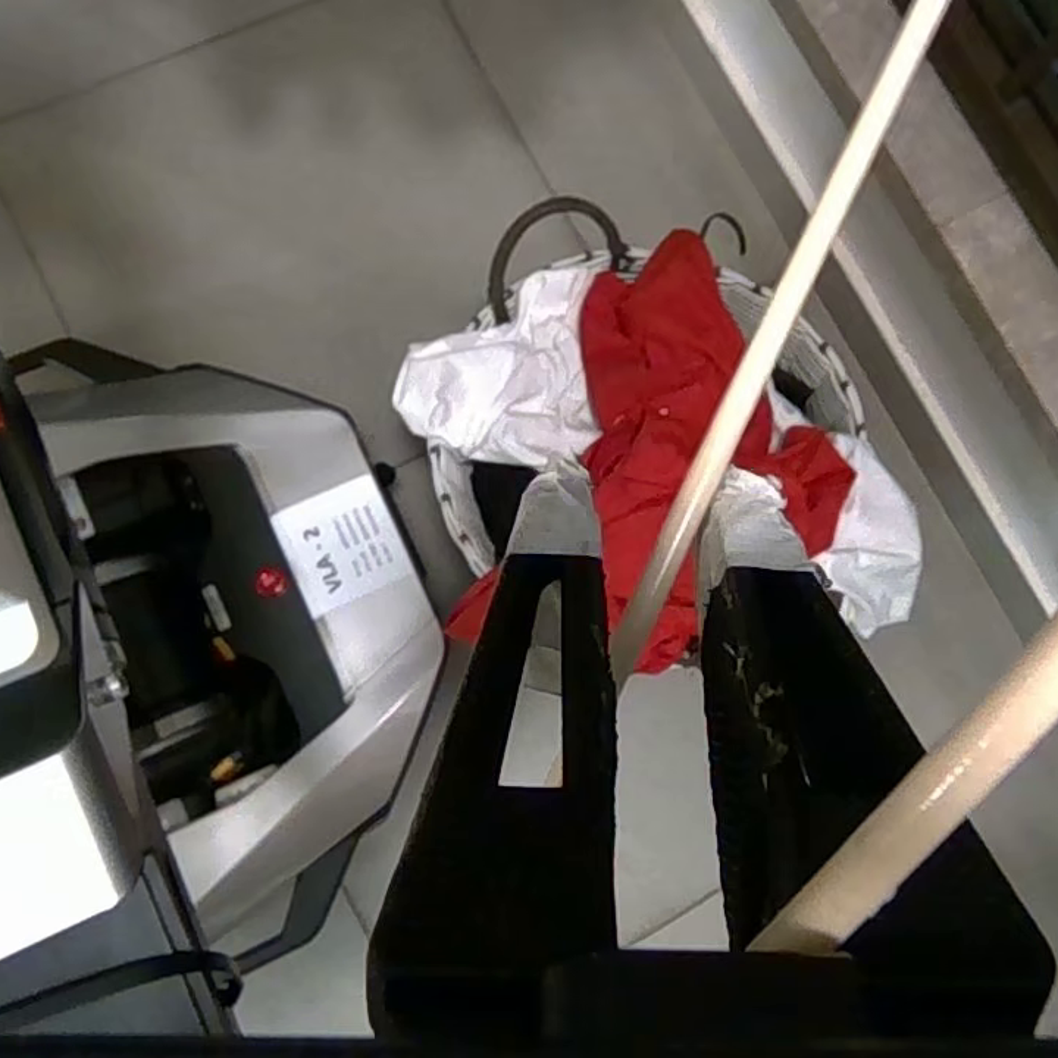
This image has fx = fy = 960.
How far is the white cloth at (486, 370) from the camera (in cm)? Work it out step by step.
Actual size ≈ 14.9 cm
Edge pixels: (400, 374), (581, 367)
Apparent size = sqrt((581 - 400)^2 + (374 - 367)^2) = 181 px
Distance = focal length * actual size / apparent size = 960 * 14.9 / 181 = 79.0 cm
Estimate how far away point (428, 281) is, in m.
1.154
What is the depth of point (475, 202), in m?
1.173
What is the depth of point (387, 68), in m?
1.199
